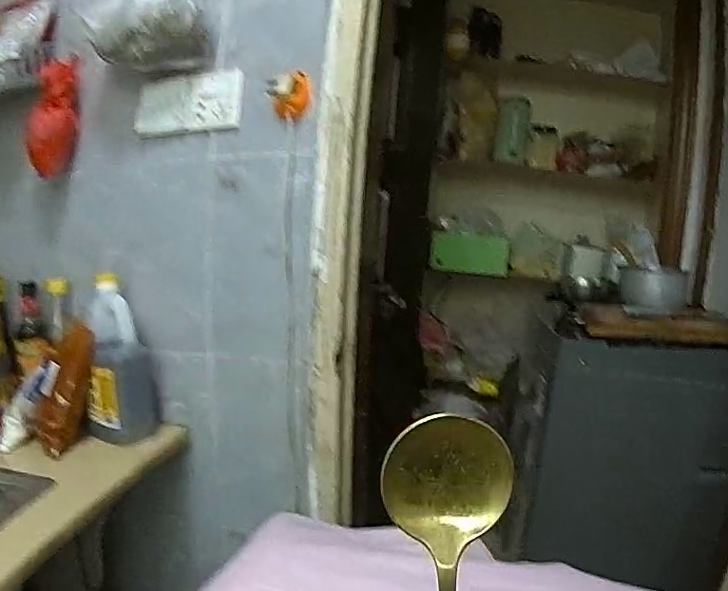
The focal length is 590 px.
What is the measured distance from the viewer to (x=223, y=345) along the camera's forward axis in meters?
0.866

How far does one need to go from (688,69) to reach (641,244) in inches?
26.10

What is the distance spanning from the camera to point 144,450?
810 millimetres

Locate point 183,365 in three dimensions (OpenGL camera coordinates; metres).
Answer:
(-0.282, -0.097, -0.886)

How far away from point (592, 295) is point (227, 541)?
3.389 ft

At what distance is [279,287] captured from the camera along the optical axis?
837 mm

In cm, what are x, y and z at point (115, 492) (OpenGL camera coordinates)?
(-33.7, -23.8, -69.8)

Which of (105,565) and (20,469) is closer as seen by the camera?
(20,469)

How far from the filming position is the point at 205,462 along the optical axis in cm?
90.0

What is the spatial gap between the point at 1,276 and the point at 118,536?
53.7cm

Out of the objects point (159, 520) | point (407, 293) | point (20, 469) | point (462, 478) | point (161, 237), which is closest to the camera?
point (462, 478)

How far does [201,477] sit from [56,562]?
318mm

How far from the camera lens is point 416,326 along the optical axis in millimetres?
1663

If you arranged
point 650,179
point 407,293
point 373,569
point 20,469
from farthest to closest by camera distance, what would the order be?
point 650,179 > point 407,293 > point 20,469 > point 373,569

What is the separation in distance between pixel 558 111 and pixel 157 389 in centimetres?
168.0

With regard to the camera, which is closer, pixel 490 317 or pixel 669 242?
pixel 669 242

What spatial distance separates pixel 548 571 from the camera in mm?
512

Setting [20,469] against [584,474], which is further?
[584,474]

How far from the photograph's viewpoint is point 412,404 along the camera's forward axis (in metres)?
1.703

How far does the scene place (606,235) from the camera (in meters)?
1.972

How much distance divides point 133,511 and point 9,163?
0.681 meters

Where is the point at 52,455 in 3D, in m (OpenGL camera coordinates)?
(-0.479, -0.206, -0.778)

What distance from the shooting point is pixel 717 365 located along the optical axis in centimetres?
104.2
